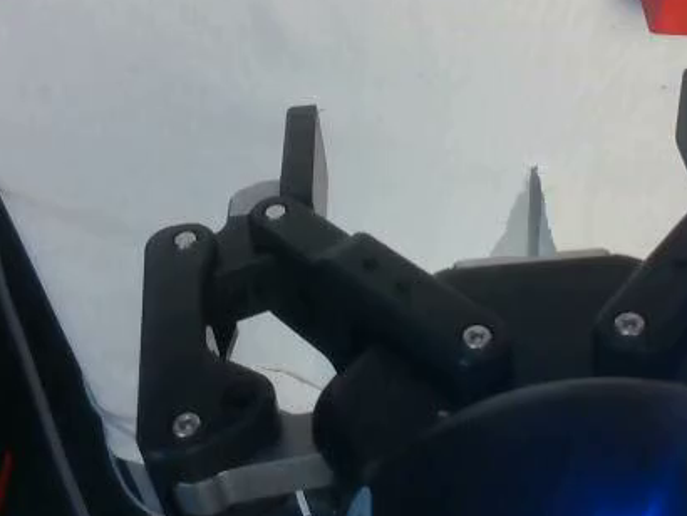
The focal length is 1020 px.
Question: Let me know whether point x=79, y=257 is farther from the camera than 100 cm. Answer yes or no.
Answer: No

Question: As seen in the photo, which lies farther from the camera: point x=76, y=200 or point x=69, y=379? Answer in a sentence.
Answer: Point x=69, y=379 lies farther out.

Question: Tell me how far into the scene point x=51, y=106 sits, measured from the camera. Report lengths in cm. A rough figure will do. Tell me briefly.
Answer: Depth: 68 cm.

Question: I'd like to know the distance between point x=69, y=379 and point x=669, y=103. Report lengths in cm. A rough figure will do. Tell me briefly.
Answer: About 58 cm apart.

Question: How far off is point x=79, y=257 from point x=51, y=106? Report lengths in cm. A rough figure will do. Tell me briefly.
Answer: ~15 cm

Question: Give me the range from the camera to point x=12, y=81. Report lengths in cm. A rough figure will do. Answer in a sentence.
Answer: The depth is 66 cm.

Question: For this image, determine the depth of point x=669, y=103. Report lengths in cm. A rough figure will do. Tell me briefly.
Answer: 65 cm or so.

